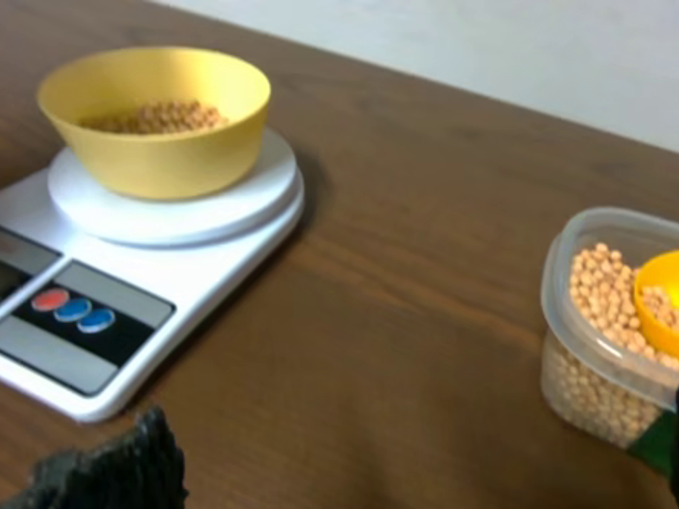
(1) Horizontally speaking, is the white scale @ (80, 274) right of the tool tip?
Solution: Nope
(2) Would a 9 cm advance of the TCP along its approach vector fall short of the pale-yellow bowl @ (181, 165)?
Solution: Yep
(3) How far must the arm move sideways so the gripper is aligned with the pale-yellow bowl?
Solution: 11.8 cm left
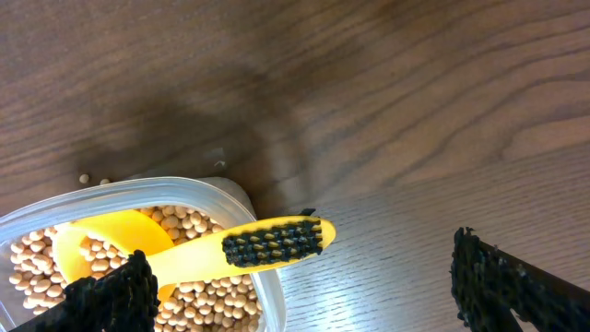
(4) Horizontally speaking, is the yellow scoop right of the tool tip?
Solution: Nope
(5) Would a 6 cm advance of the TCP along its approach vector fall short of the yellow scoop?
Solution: Nope
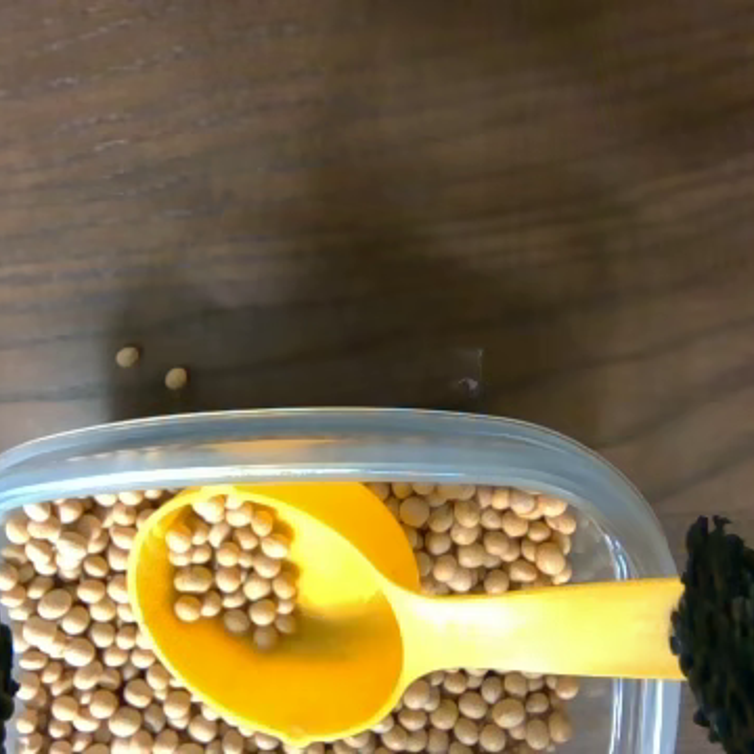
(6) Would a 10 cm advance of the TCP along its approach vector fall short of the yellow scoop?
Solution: Nope
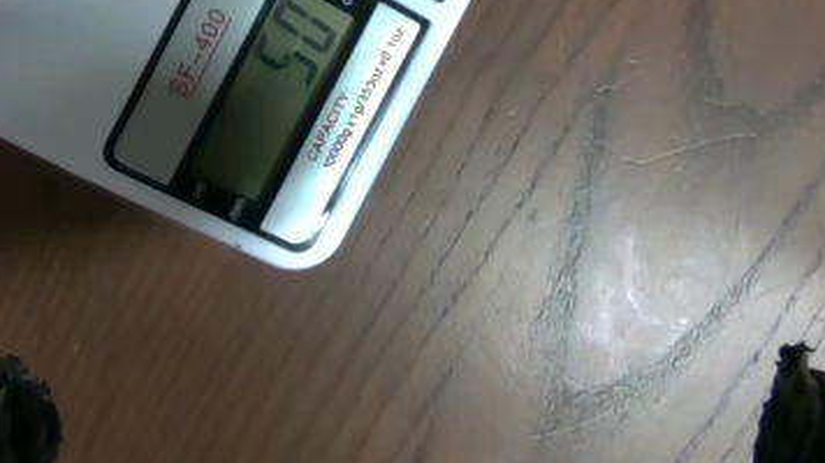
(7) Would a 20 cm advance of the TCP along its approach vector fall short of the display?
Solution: Nope
